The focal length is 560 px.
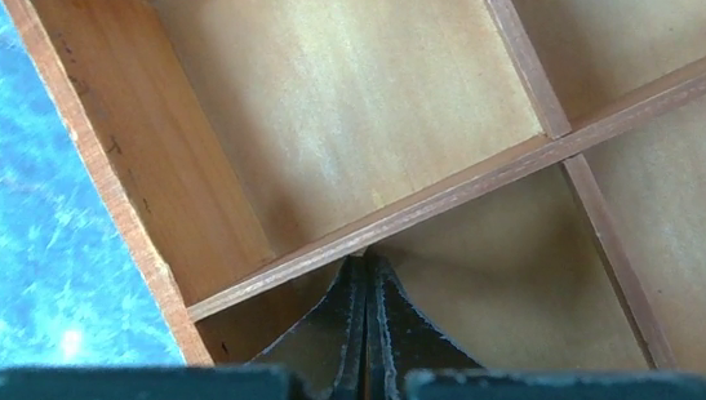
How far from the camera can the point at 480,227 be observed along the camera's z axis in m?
0.145

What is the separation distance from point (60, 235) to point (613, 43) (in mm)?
175

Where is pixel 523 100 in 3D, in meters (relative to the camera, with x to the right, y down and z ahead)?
(0.041, -0.024, 0.134)

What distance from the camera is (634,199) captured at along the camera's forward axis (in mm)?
133

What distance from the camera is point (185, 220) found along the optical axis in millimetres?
132

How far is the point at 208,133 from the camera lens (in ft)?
0.507

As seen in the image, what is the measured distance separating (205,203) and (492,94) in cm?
7.6

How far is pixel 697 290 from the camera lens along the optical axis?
133mm

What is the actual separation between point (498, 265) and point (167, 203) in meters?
0.084

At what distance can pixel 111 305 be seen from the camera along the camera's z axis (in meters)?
0.186

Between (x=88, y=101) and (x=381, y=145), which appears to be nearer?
(x=88, y=101)

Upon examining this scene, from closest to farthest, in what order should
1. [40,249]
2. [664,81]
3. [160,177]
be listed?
[664,81]
[160,177]
[40,249]

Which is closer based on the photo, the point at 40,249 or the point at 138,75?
the point at 138,75

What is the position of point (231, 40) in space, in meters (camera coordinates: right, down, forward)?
(-0.032, -0.043, 0.151)

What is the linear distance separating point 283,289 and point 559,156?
7.6 cm

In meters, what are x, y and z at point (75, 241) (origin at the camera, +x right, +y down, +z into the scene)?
(-0.091, 0.014, 0.185)

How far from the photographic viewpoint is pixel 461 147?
14.0 centimetres

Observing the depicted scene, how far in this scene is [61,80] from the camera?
119mm

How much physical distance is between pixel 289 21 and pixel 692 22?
0.096 meters

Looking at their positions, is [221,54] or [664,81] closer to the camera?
[664,81]

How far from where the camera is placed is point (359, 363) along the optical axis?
0.267 ft

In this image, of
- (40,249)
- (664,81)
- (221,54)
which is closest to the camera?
(664,81)

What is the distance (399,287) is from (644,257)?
6.4cm
